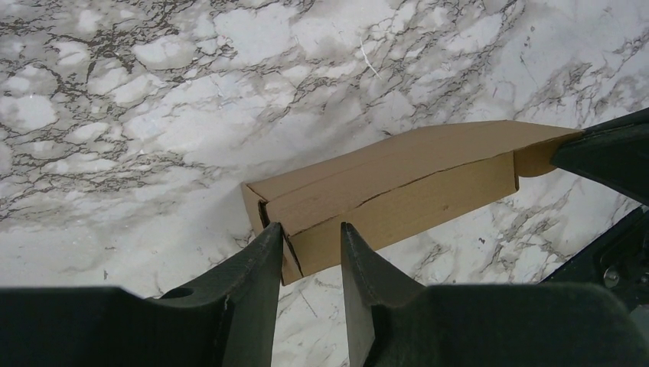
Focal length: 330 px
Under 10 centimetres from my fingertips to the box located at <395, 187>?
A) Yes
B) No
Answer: A
